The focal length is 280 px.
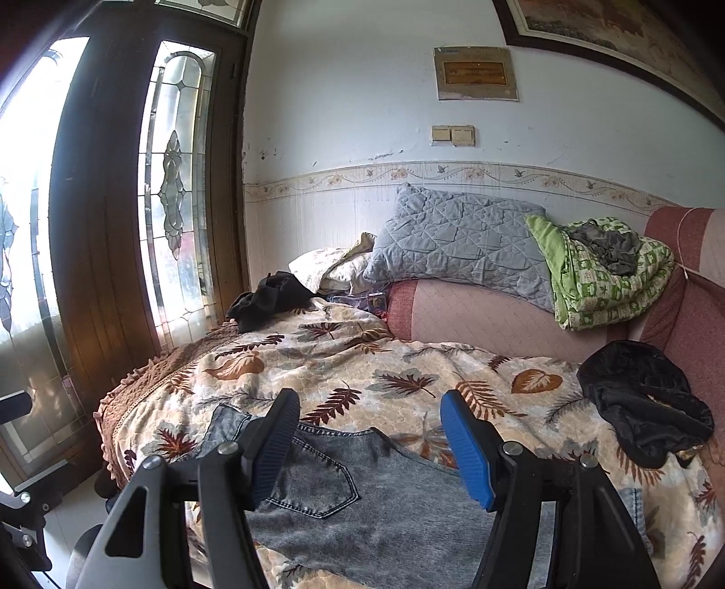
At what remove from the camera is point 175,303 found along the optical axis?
1.05 m

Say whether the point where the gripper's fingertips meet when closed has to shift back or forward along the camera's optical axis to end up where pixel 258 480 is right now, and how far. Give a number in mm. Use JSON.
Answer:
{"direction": "back", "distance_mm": 60}

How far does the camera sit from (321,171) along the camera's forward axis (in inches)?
45.49

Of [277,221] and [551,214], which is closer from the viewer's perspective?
[551,214]

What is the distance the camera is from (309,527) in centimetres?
26.1

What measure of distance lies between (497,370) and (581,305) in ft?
0.92

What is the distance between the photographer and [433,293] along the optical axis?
2.719ft

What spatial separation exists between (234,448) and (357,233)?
1.18m

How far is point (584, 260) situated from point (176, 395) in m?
1.06

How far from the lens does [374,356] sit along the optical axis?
29.11 inches

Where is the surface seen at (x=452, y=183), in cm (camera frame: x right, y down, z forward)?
(32.7, -52.4, 94.4)

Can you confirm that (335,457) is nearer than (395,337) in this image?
Yes

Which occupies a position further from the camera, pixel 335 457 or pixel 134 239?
pixel 134 239

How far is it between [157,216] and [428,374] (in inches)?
47.39

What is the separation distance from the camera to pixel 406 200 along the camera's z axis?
36.37 inches

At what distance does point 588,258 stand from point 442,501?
0.70 meters

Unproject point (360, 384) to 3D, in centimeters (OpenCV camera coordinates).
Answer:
(-1.5, 14.5, 60.9)

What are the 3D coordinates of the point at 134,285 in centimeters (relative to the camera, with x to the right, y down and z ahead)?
(-93.9, -13.9, 82.4)

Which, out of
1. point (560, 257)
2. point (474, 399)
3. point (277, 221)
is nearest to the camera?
point (474, 399)

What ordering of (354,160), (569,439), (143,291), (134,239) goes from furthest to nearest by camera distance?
1. (354,160)
2. (143,291)
3. (134,239)
4. (569,439)

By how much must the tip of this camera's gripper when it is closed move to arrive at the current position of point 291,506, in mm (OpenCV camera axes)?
(-97, 198, 155)

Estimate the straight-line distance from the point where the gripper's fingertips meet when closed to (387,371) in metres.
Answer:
0.54

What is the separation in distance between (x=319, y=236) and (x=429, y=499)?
3.884 feet

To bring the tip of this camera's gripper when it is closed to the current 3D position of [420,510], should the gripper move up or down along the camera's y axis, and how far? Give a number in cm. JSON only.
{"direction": "down", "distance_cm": 20.7}

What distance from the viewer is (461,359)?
70.0cm

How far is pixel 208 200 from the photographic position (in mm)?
1097

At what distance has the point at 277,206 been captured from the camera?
1313 millimetres
